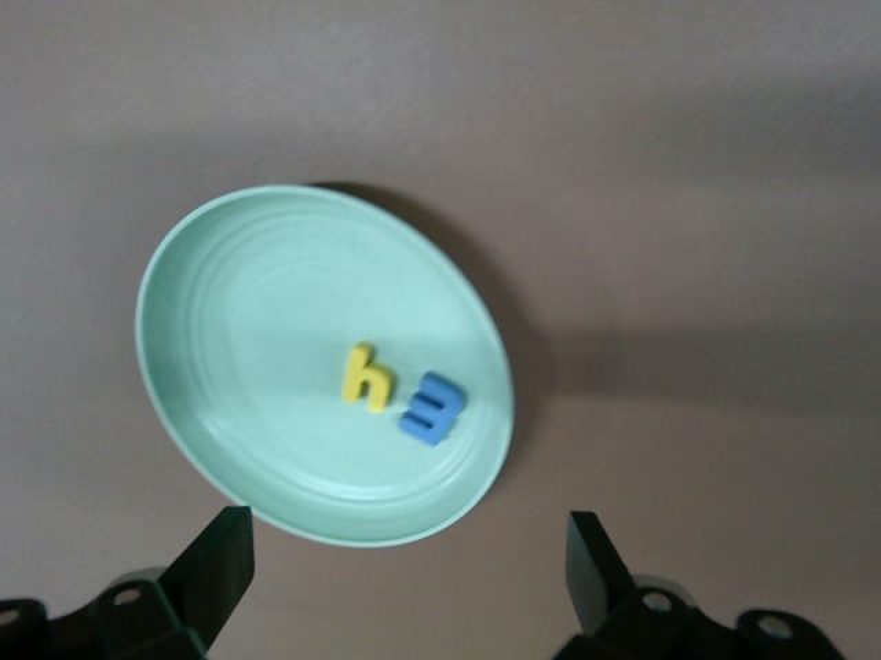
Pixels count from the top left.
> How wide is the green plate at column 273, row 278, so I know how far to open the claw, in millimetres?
195 mm.
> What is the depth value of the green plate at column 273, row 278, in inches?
11 in.
